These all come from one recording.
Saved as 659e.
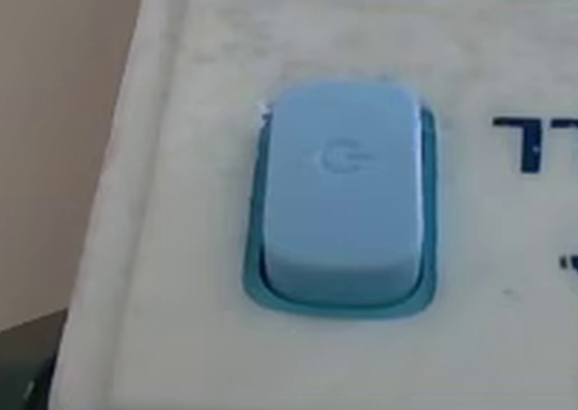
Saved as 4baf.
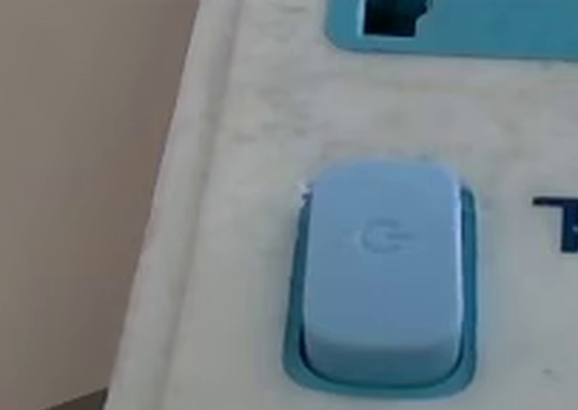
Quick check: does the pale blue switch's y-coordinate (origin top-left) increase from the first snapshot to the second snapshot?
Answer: yes
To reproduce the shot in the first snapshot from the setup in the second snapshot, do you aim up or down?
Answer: down
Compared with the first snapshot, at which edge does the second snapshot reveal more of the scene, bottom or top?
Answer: top
